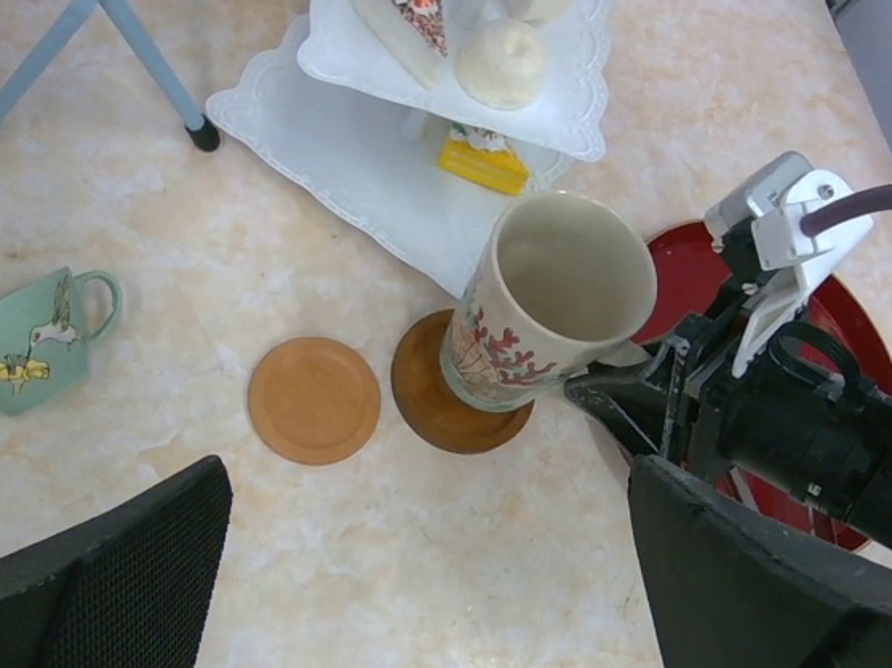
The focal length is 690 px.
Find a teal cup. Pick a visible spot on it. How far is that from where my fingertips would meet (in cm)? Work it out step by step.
Where the fingertips would meet: at (428, 473), depth ≈ 14.9 cm
Teal cup: at (5, 352), depth ≈ 37.4 cm
Forward = object depth - fingertip depth = 37.4 - 14.9 = 22.5 cm
Right of the fingertips ≈ -23.1 cm
Down from the fingertips ≈ -3.6 cm
Total distance = sqrt(forward^2 + right^2 + down^2) = sqrt(22.5^2 + (-23.1)^2 + (-3.6)^2) = 32.4 cm
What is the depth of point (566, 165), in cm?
58.5
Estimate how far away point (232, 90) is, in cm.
51.1
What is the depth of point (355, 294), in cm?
51.2
